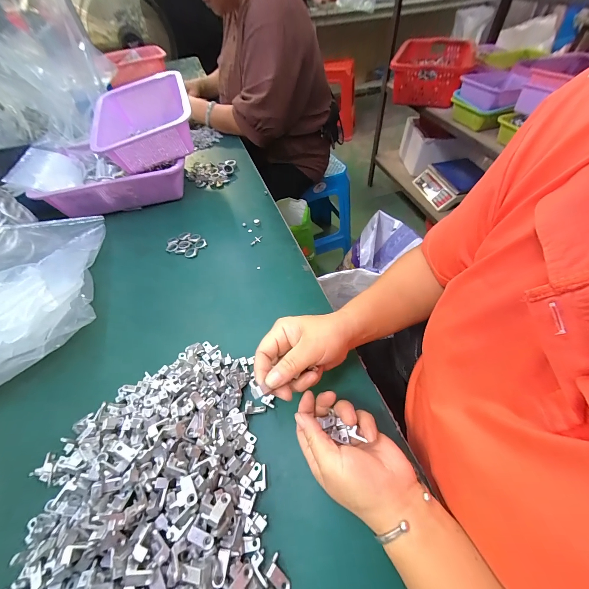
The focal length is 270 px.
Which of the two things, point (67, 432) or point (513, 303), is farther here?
point (67, 432)

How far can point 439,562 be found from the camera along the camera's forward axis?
0.608ft

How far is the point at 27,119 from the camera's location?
2.392 feet

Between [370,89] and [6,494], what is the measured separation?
2635 millimetres

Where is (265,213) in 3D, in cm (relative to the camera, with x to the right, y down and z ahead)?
(-5.9, -16.5, 54.6)

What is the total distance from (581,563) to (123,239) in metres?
0.655

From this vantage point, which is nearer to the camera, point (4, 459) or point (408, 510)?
point (408, 510)

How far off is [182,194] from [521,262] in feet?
1.982

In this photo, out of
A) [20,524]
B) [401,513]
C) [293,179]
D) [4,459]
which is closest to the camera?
[401,513]

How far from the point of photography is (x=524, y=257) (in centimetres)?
18.6

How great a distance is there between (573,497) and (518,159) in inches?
8.58

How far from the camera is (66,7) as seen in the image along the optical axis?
41.99 inches

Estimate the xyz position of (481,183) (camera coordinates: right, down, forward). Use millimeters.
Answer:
(185, -109, 262)

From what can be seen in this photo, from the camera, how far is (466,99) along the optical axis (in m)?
0.907

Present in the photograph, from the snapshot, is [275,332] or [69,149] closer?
[275,332]

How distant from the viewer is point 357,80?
2.183m

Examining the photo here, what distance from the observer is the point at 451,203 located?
123.5 centimetres

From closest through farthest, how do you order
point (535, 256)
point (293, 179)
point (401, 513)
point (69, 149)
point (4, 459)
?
point (535, 256) → point (401, 513) → point (4, 459) → point (69, 149) → point (293, 179)

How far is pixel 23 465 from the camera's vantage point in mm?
298

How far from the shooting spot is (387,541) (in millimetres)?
202

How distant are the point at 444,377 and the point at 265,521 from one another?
21.5 centimetres

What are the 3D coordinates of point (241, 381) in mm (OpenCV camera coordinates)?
(-65, 107, 327)

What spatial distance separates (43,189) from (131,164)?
0.591 ft
